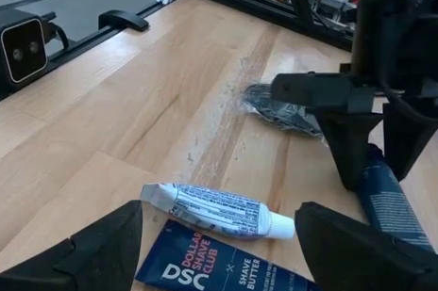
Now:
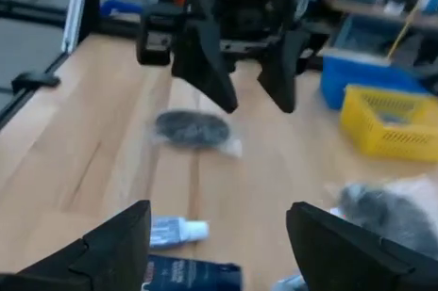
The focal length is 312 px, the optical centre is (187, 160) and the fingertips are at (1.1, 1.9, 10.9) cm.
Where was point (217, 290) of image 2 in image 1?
out of view
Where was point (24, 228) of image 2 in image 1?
[70, 163]
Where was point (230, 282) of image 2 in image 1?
out of view
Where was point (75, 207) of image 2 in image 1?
[133, 157]
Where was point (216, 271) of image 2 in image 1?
[305, 289]
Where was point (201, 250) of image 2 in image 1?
[281, 254]
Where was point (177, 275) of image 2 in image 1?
[248, 278]
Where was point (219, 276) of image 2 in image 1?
out of view
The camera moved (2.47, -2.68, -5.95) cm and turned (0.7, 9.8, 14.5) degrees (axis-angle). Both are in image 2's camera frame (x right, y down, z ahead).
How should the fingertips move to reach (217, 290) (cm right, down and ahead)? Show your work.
Same point in image 1: out of view, so can't triangulate
Estimated depth ≈ 21.0 cm
Right of the camera = (x - centre x) * depth / focal length = (217 - 187) * 21.0 / 312 = 2.0 cm
Down from the camera = (y - centre y) * depth / focal length = (290 - 160) * 21.0 / 312 = 8.8 cm
From the fingertips = (right, down, depth) - fingertips = (2.0, 8.8, 21.0) - (1.1, 1.9, 10.9) = (0.9, 6.9, 10.1) cm
Between the fingers? no
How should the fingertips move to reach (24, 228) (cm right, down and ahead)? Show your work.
Same point in image 1: (70, 163)
Lens distortion: small
Without the rotation = (70, 163) rotated by (-0.7, -9.8, -14.5) degrees = (10, 206)
Shift in y = 206 - 228 = -22 px
Pixels from centre = 206 - 160 = 46 px
Depth = (focal length * move down - pixels from centre * move ahead) / shift = (312 * (-2.68) - 46 * (-5.95)) / (-22) = (-836.16 - (-273.7)) / (-22) = -562.46 / (-22) = 25.6 cm
Right of the camera ≈ -13.6 cm
Down from the camera ≈ 5.6 cm
From the fingertips = (right, down, depth) - fingertips = (-13.6, 5.6, 25.6) - (1.1, 1.9, 10.9) = (-14.7, 3.7, 14.7) cm
Between the fingers? no
